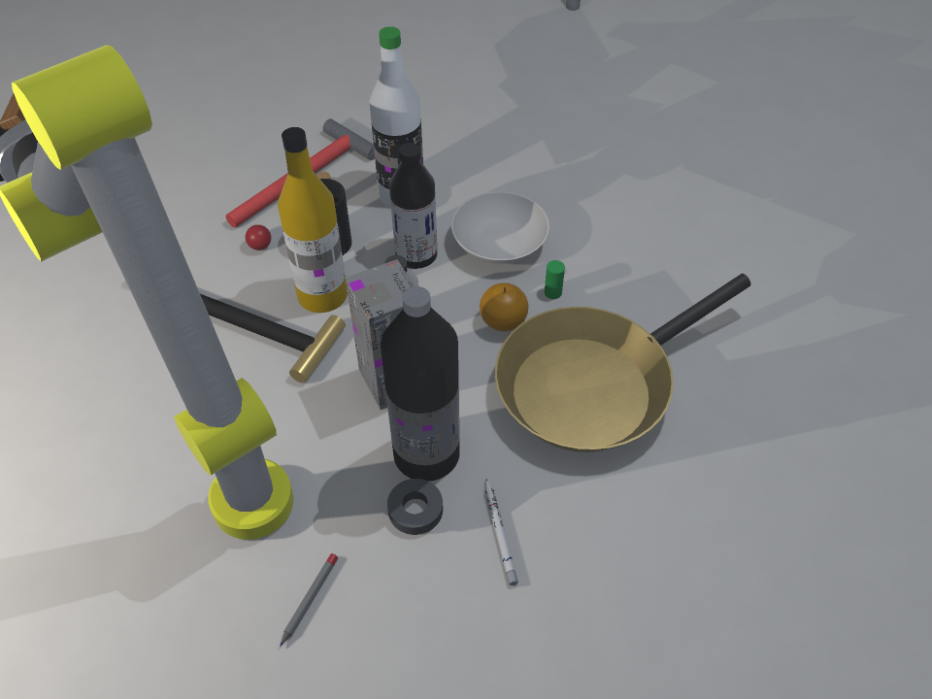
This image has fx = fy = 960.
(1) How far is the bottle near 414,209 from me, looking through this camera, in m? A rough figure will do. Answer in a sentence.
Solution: The bottle near 414,209 sits about 1.4 m away.
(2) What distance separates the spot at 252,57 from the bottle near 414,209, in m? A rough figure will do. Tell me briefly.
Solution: About 0.6 m.
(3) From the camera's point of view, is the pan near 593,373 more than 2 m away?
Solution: nope
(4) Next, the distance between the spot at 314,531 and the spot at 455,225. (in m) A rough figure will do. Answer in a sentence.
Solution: The distance is about 0.5 m.
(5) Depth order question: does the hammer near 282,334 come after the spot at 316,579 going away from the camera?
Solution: yep
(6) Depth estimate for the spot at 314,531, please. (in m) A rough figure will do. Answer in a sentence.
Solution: I'd say 1.2 m.
